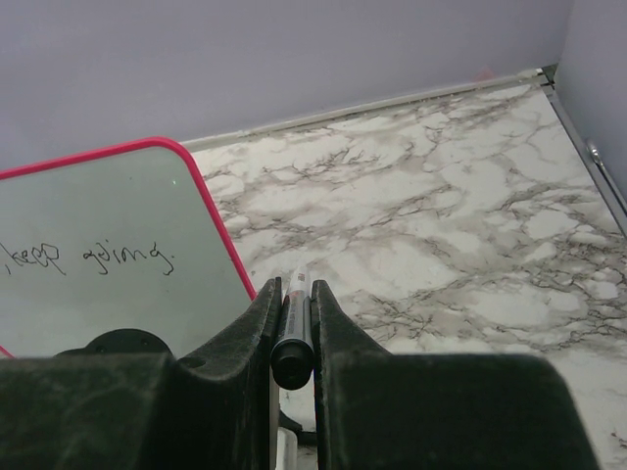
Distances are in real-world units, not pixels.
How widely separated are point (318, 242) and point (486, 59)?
16.48 inches

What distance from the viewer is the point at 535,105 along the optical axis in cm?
58.3

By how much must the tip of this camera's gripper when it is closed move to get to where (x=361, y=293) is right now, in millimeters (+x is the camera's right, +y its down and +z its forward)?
(62, 50, 330)

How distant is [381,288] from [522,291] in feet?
0.52

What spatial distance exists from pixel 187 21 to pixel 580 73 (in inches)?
23.30

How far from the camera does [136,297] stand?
385 mm

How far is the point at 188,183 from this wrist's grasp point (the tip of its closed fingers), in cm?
18.8

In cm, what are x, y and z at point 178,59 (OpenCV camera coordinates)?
(-22.8, -29.5, 62.9)

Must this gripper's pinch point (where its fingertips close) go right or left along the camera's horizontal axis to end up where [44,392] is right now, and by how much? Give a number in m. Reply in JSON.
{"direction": "left", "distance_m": 0.018}

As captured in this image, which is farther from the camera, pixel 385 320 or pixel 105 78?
pixel 105 78

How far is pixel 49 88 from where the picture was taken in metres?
0.67

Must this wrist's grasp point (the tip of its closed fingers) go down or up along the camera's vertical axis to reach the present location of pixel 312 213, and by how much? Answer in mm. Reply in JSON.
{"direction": "up", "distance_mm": 55}

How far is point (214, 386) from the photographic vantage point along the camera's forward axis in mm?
44

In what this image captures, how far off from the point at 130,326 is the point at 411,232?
1.174 ft

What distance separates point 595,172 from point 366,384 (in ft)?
1.95

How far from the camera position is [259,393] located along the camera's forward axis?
0.07 m

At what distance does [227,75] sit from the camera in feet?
2.14

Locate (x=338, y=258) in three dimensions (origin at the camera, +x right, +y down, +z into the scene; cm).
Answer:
(2.9, 2.8, 51.6)

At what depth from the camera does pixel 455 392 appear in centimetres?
3.2

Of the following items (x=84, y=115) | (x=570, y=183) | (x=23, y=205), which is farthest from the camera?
(x=84, y=115)

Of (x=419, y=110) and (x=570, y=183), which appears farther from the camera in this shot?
(x=419, y=110)

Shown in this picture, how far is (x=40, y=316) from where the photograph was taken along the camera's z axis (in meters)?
0.42

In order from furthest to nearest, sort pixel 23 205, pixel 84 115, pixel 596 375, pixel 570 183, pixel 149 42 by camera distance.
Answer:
pixel 84 115
pixel 149 42
pixel 570 183
pixel 596 375
pixel 23 205

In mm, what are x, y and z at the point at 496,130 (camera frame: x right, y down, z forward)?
(270, -161, 574)

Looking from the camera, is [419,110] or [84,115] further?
[84,115]

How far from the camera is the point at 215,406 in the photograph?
0.161 ft

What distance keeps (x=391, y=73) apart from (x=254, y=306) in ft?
2.08
